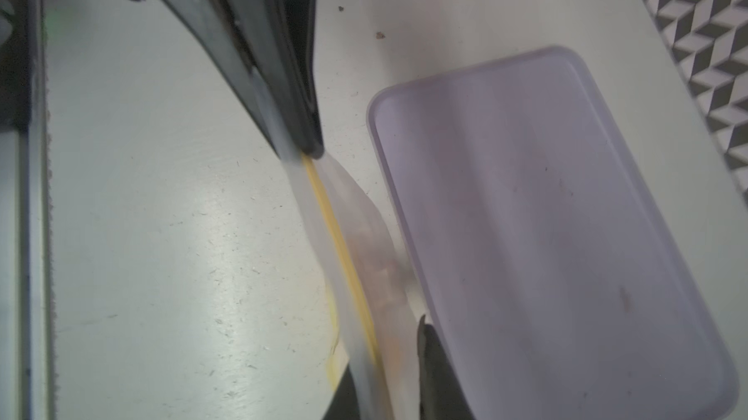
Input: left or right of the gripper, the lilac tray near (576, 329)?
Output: right
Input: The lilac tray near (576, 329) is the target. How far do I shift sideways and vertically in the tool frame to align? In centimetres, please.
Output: right by 20.1cm / down by 15.7cm
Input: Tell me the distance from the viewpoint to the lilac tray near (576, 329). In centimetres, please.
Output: 27.6cm
